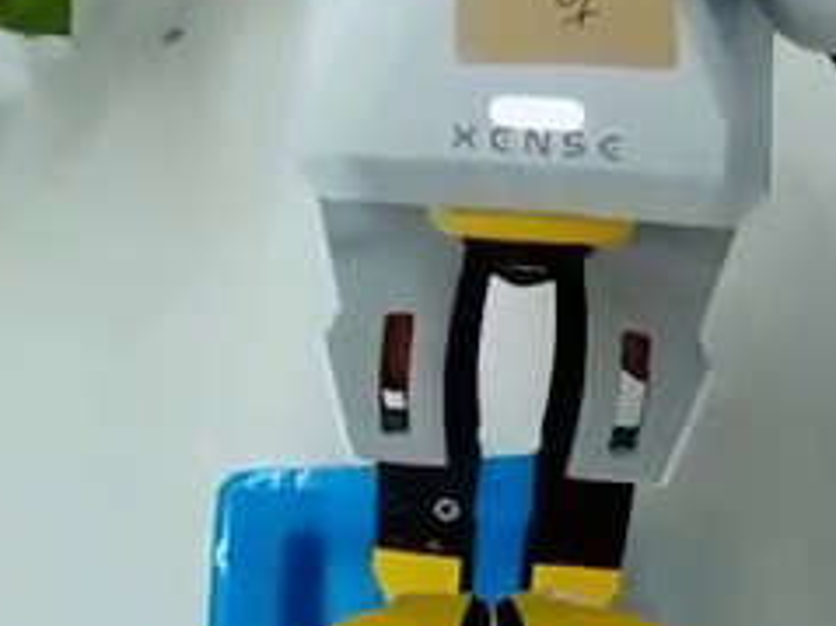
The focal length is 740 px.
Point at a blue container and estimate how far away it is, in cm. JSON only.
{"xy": [288, 554], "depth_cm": 25.7}
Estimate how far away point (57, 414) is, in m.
0.308
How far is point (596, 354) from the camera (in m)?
0.156
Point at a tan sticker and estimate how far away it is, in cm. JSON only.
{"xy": [536, 5], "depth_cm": 8.7}
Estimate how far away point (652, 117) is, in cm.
8.7
